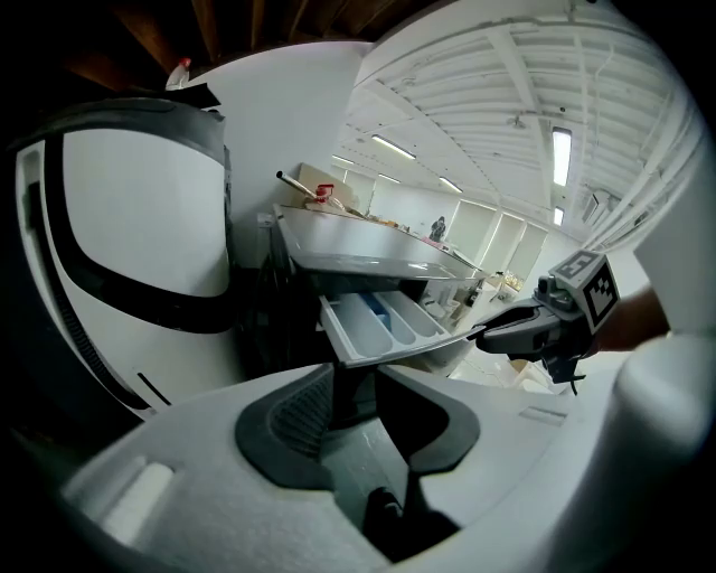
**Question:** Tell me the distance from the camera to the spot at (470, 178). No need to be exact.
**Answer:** 3.6 meters

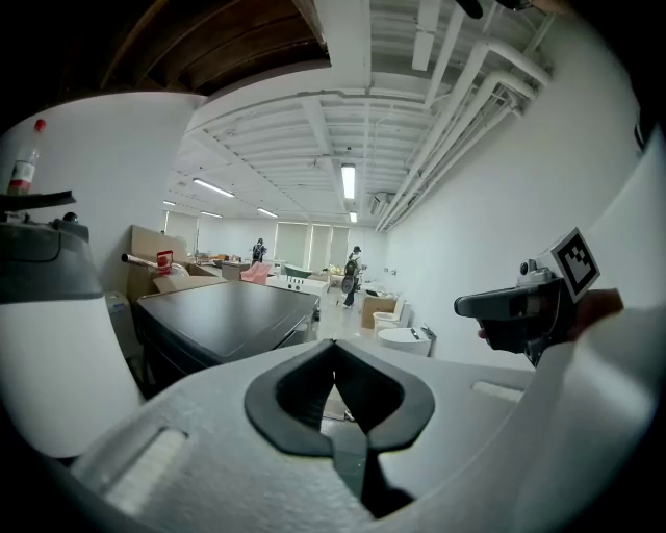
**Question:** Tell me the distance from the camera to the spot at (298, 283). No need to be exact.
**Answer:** 3.7 meters

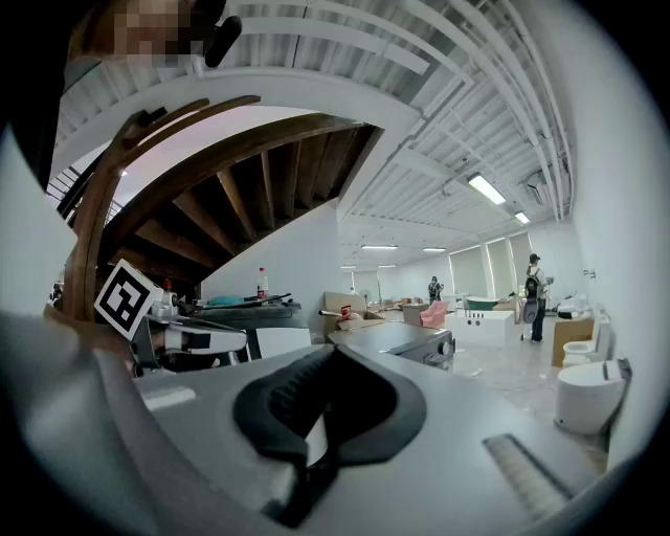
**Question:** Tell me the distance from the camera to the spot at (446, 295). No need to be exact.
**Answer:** 4.8 meters

